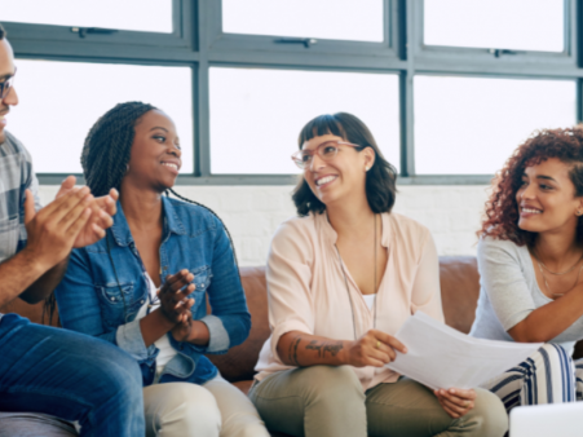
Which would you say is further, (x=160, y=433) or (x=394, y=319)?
(x=394, y=319)

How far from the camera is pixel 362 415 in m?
1.55

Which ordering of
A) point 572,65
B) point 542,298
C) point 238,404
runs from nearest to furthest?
point 238,404
point 542,298
point 572,65

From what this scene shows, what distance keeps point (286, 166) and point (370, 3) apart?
89cm

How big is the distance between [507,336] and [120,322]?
1.10m

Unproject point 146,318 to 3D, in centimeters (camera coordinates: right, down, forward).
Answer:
(-35, 24, 165)

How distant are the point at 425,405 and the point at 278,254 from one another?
0.54 meters

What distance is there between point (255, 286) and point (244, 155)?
3.24ft

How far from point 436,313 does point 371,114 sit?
5.44 feet

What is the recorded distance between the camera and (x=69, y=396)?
4.41ft

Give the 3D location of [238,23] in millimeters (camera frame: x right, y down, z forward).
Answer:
(-241, -883, 3072)

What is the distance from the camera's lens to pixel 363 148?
75.5 inches

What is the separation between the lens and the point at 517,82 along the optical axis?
3.54 m

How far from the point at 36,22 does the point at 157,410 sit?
1941mm

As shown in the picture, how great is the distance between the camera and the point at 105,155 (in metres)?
1.84

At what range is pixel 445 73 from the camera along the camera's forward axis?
338 centimetres

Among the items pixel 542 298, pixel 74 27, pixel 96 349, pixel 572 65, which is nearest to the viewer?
pixel 96 349

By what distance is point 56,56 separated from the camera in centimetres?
282

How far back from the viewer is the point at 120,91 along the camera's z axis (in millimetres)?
2943

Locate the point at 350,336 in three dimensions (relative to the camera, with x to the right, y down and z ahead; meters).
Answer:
(0.16, 0.32, 1.81)

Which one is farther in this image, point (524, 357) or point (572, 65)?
point (572, 65)

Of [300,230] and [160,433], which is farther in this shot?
[300,230]

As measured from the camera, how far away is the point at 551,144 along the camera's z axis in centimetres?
198
